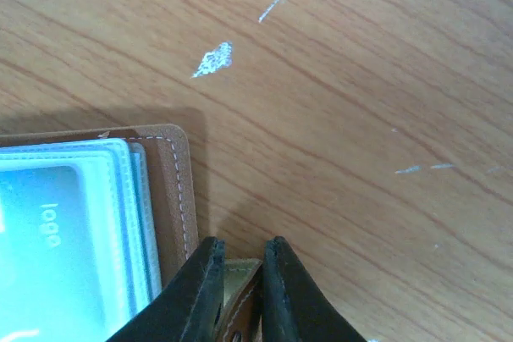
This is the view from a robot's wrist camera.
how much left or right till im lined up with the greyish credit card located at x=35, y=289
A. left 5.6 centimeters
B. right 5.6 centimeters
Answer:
A. left 5.6 centimeters
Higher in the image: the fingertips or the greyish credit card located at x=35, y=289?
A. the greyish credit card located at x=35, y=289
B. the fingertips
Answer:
B. the fingertips
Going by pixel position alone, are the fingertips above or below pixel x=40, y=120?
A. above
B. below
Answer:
B. below
